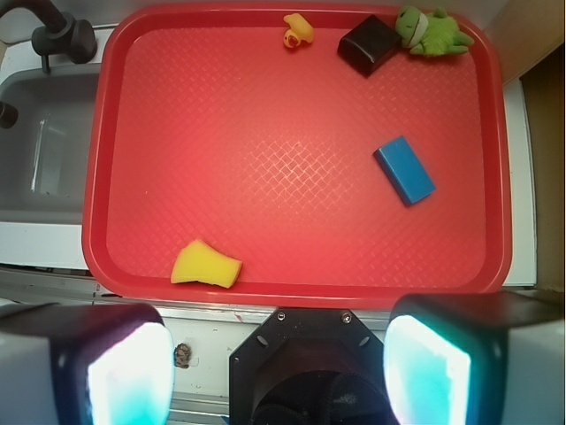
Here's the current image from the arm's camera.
Input: Give me the depth of the yellow sponge wedge. In centimetres, please. Roughly is fine.
Output: Roughly 26 centimeters
Input: Give me the depth of the grey sink. In centimetres, please. Roughly is fine.
Output: Roughly 32 centimeters
Input: Give me the depth of the red tray. In centimetres, please. Roughly is fine.
Output: Roughly 28 centimeters
Input: Give me the depth of the black block at (369,45). In centimetres, please. Roughly is fine.
Output: Roughly 28 centimeters
Input: Give me the depth of the green plush frog. In centimetres, please. Roughly is fine.
Output: Roughly 27 centimeters
Input: Give me the depth of the yellow duck. In centimetres, please. Roughly is fine.
Output: Roughly 28 centimeters
